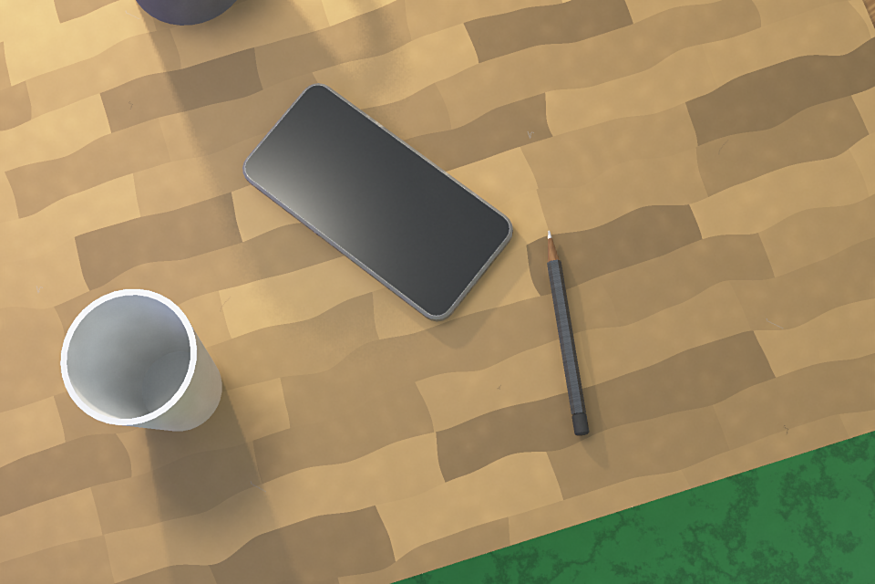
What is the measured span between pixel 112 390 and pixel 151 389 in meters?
0.043

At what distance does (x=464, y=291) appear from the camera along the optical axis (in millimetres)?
731

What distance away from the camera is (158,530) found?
719 millimetres

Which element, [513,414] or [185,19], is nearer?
[513,414]

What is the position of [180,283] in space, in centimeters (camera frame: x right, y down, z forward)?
(-14.9, -0.5, 75.3)

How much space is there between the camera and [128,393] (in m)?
0.714

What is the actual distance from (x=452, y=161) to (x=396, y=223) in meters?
0.051

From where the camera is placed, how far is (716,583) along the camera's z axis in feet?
4.445

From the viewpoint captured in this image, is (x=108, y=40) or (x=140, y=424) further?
(x=108, y=40)

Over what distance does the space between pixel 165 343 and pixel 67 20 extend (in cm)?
22.2

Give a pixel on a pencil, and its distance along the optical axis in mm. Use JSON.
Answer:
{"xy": [566, 340], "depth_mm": 720}

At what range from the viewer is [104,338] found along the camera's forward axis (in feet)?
2.226

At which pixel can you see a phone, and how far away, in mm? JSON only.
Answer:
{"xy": [378, 202], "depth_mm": 747}

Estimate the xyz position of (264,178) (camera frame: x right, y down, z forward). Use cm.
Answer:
(-10.0, -6.6, 75.6)

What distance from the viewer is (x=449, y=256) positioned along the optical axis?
0.736 meters

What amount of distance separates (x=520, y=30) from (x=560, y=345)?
19.2 centimetres

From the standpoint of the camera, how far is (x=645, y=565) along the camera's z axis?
4.477ft

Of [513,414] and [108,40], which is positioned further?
[108,40]

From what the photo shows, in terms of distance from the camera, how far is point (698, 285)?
0.730 m
